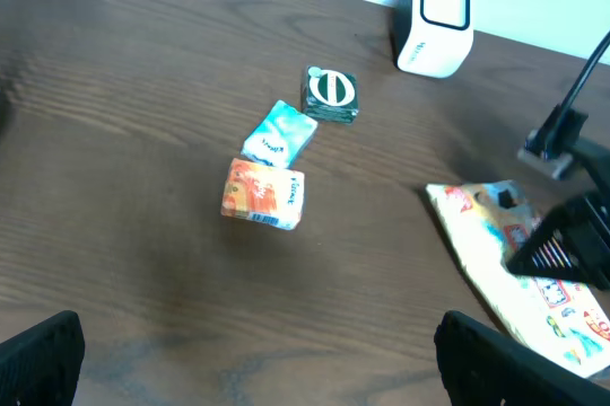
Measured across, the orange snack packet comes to 5.4cm.
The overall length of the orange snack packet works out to 7.6cm.
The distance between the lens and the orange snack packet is 34.3cm.
